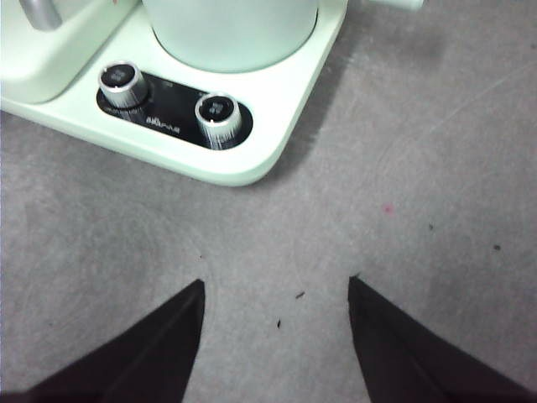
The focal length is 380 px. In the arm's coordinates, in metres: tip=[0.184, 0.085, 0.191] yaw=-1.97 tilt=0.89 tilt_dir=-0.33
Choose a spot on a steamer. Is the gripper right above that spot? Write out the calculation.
Steamer: pixel (232, 30)
Where the gripper would land: (295, 361)
Gap right in the image ≈ -0.041 m
Gap up in the image ≈ 0.220 m
Image right, in the arm's axes = (cos(yaw), sin(yaw)) = (cos(-1.97), sin(-1.97)) = (-0.389, -0.921)
Image up, in the arm's axes = (-sin(yaw), cos(yaw)) = (0.921, -0.389)
Move = gap right · image right + gap up · image up = -0.041 · (-0.389, -0.921) + 0.220 · (0.921, -0.389) = (0.219, -0.048) m
New position = tip + move = (0.184, 0.085) + (0.219, -0.048) = (0.403, 0.037) m
Length of the move = √(0.219² + (-0.048)²) = 0.224 m
Lined up (within 0.02 m)? 0.224 ≥ 0.02, so no
